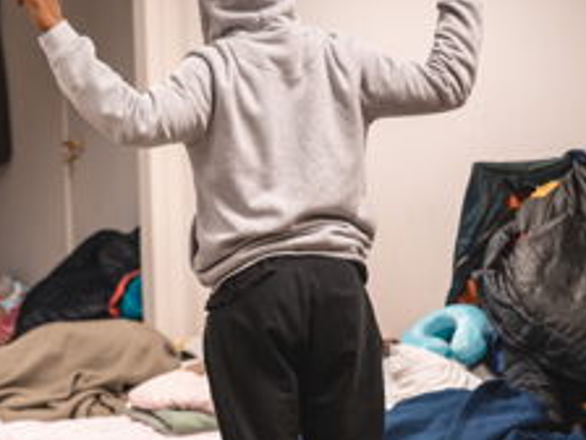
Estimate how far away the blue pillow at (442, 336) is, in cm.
605.5
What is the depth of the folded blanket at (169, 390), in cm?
615.2
